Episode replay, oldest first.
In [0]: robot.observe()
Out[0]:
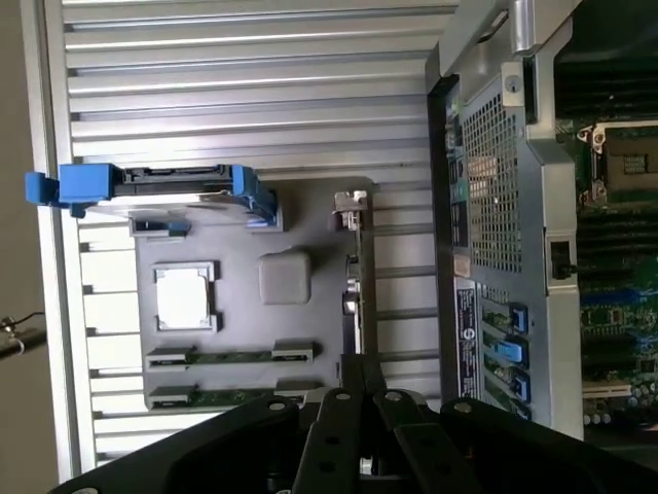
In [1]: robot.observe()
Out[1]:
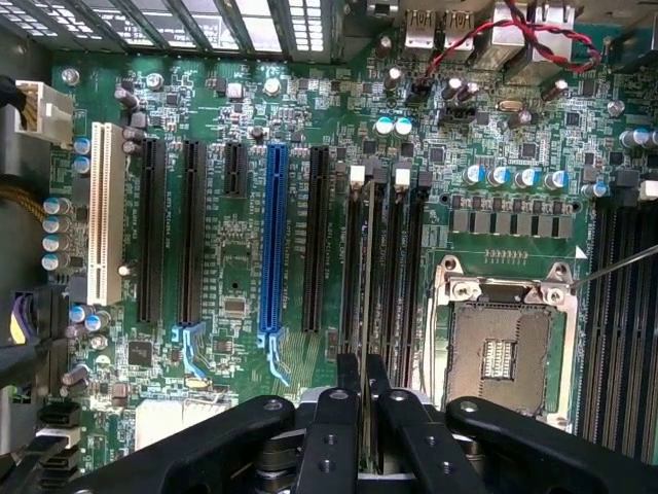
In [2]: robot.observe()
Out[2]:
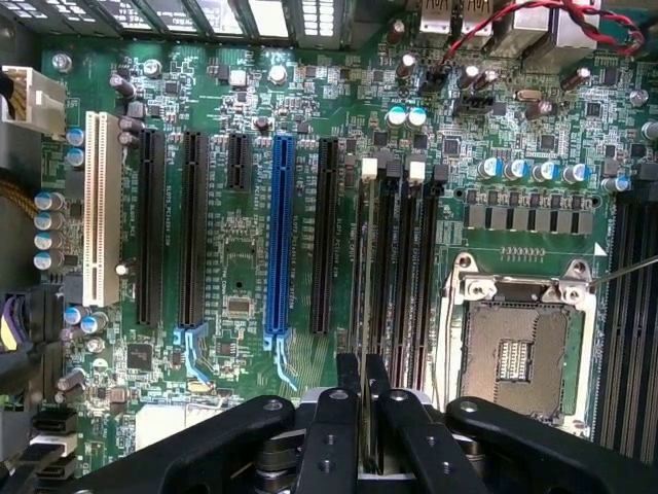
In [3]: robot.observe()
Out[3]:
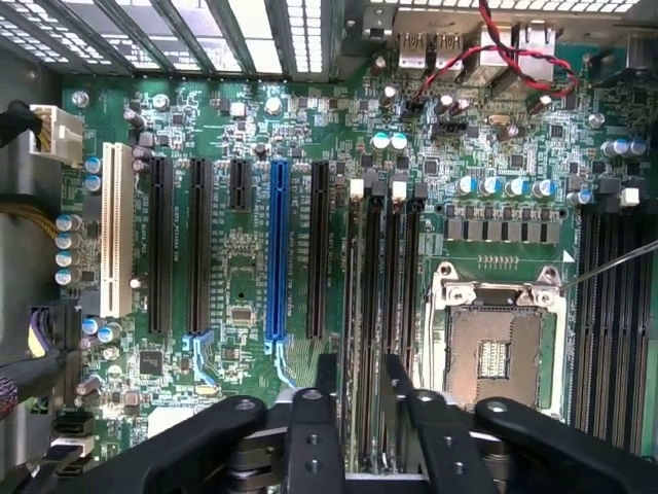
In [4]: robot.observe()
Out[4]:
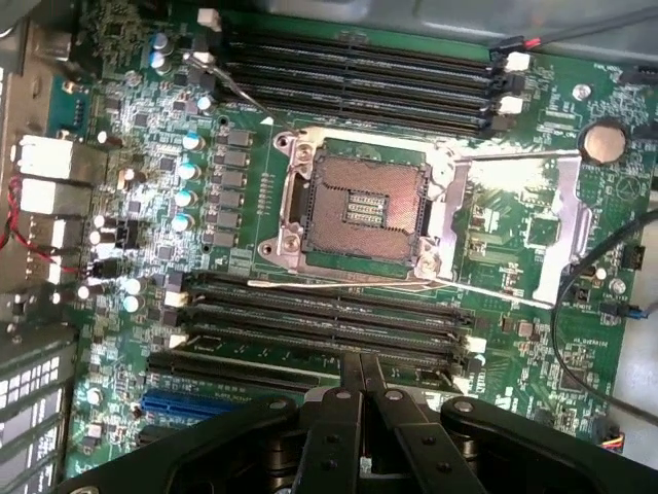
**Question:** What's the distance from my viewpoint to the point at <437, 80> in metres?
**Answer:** 0.202 m

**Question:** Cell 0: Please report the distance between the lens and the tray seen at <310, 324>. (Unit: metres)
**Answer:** 0.368 m

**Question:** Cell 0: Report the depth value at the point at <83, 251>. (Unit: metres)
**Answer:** 0.377 m

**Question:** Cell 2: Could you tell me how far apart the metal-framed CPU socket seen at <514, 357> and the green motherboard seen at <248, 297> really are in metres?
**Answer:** 0.133 m

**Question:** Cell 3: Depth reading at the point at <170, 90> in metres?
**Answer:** 0.209 m

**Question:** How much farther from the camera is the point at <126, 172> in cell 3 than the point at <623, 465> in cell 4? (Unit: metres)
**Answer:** 0.123 m

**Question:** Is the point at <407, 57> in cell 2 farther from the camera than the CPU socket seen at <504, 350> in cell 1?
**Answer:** nope

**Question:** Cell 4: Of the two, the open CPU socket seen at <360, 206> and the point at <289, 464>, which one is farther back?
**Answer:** the open CPU socket seen at <360, 206>

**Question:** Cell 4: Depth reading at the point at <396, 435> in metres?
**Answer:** 0.087 m

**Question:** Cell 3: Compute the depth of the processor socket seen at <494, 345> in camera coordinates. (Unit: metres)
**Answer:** 0.215 m

